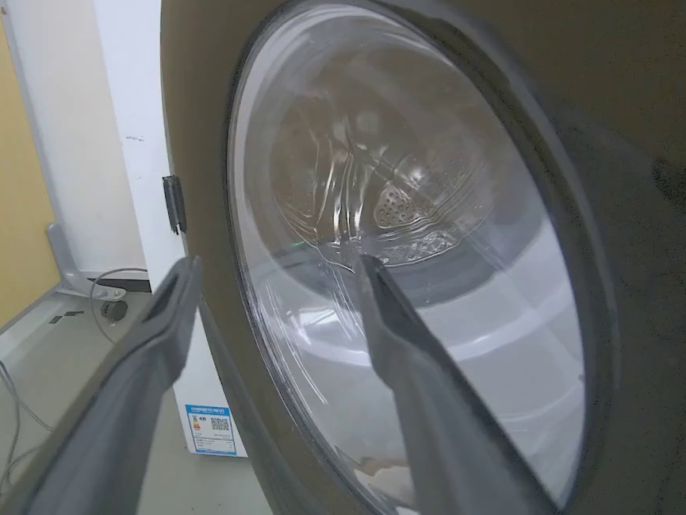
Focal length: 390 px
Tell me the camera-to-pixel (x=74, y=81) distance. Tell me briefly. The depth is 80.0 cm.
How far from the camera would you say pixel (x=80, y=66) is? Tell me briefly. 78.6 cm, roughly.
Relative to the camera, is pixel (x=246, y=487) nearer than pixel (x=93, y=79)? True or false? true
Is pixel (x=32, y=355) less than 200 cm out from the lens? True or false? true
